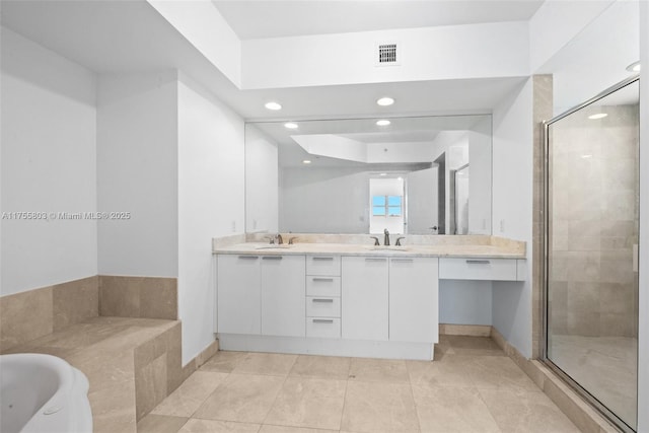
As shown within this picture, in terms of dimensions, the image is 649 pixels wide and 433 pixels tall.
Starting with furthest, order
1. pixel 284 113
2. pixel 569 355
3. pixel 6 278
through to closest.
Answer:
1. pixel 284 113
2. pixel 569 355
3. pixel 6 278

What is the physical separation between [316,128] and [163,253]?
1.87 metres

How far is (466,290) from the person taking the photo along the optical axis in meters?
2.99

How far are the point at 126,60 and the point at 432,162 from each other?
2.62 meters

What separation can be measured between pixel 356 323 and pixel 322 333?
286mm

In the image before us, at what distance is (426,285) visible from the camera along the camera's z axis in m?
2.41

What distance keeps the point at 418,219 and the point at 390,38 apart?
1.64m

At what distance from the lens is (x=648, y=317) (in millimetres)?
1245

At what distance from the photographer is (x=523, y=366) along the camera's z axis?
227cm

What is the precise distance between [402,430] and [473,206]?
6.78ft

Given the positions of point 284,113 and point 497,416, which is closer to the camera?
point 497,416

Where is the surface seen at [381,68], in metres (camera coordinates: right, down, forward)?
(0.42, -1.08, 2.24)

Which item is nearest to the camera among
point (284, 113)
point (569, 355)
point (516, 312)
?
point (569, 355)

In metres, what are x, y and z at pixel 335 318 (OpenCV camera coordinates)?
(0.09, 0.83, 2.50)

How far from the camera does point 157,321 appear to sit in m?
2.04

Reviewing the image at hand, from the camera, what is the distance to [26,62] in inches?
65.8

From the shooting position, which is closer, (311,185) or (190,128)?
(190,128)

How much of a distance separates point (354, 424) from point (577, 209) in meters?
1.94

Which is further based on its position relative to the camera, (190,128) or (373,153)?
(373,153)

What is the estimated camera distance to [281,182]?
323 cm

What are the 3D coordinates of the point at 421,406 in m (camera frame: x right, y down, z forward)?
(0.59, 1.15, 1.86)

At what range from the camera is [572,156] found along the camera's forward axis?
202 cm

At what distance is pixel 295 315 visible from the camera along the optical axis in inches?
99.7
